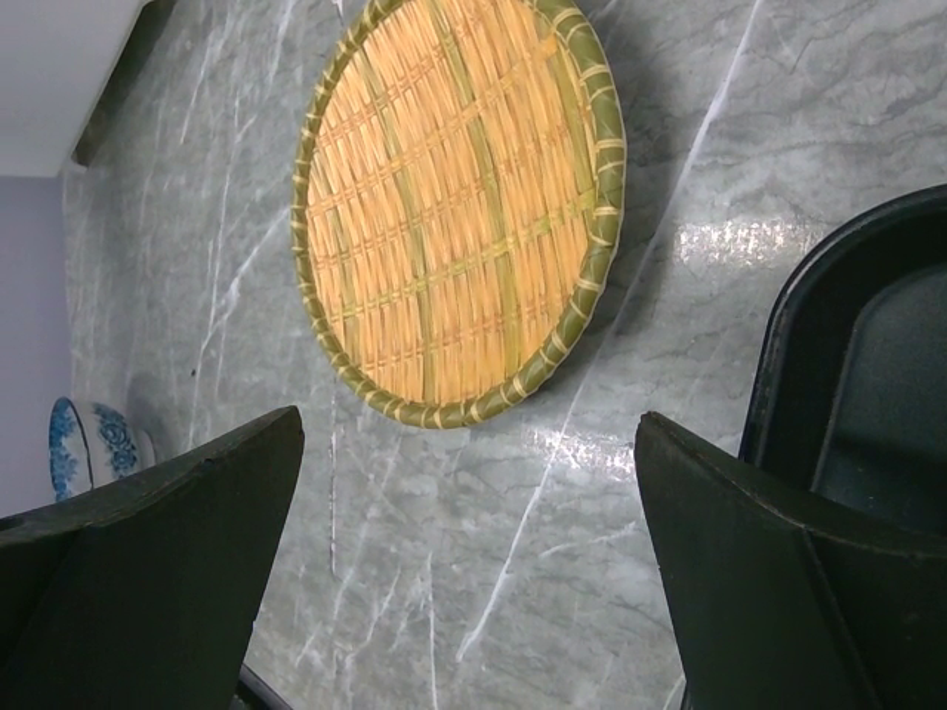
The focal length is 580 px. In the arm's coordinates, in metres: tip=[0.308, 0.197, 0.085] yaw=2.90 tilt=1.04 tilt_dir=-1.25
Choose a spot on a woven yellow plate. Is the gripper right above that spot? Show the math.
Woven yellow plate: at (459, 178)
Where the gripper would land: (613, 396)
Gap right in the image ≈ -0.063 m
Gap up in the image ≈ 0.083 m
Image right, in the arm's axes = (cos(yaw), sin(yaw)) = (cos(2.90), sin(2.90)) = (-0.971, 0.239)
Image up, in the arm's axes = (-sin(yaw), cos(yaw)) = (-0.239, -0.971)
Move = gap right × image right + gap up × image up = -0.063 × (-0.971, 0.239) + 0.083 × (-0.239, -0.971) = (0.041, -0.096) m
Target = tip + move = (0.308, 0.197) + (0.041, -0.096) = (0.349, 0.101) m
Length of the move = √(0.041² + (-0.096)²) = 0.104 m
Lined up (within 0.02 m)? 0.104 ≥ 0.02, so no
